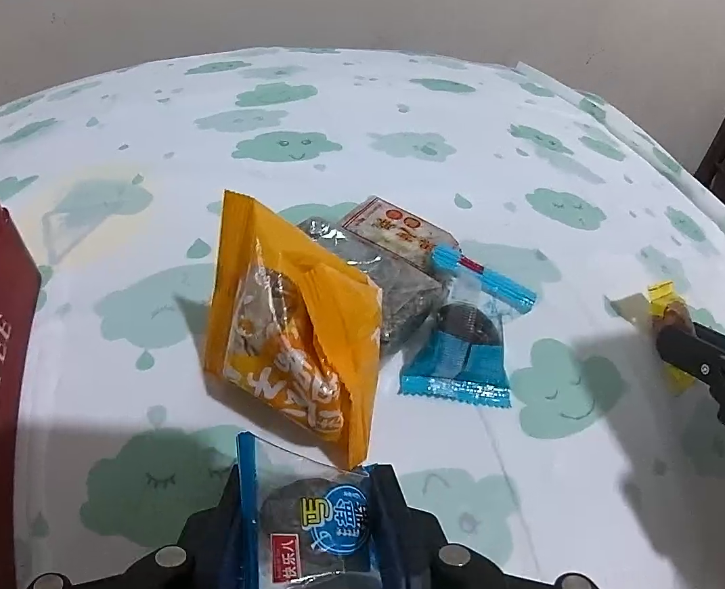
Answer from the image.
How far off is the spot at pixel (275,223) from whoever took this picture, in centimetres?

11.0 centimetres.

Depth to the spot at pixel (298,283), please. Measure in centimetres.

10.5 centimetres.

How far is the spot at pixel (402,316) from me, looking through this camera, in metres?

0.139 metres.

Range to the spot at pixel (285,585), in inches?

3.1 inches.

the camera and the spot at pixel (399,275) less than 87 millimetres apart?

No.

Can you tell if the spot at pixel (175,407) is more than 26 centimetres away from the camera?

No.

